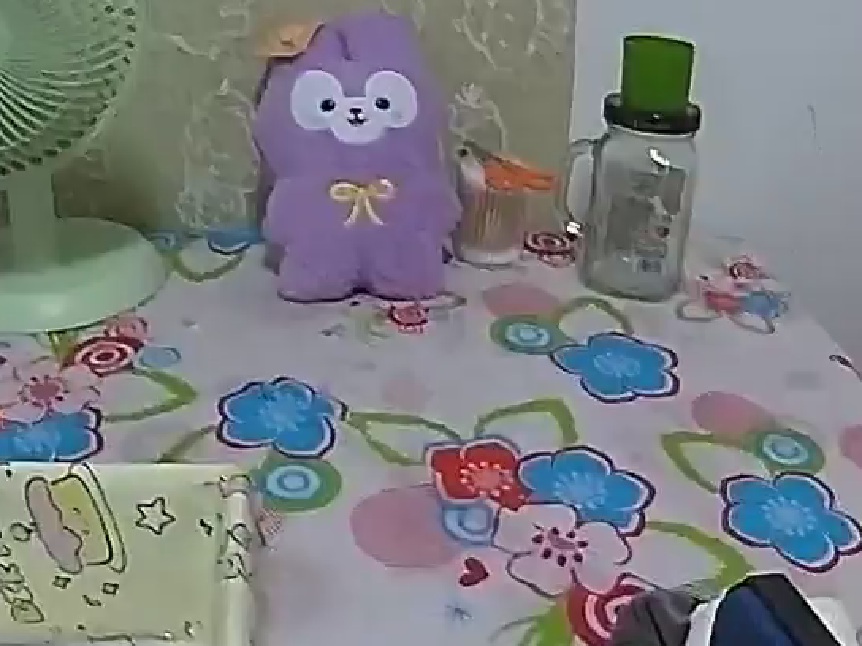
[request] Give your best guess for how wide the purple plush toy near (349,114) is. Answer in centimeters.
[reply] 12.6
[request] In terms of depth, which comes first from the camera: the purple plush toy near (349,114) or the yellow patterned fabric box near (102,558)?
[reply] yellow patterned fabric box
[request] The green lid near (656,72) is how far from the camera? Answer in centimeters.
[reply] 62.9
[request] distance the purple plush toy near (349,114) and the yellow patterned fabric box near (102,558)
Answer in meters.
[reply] 0.403
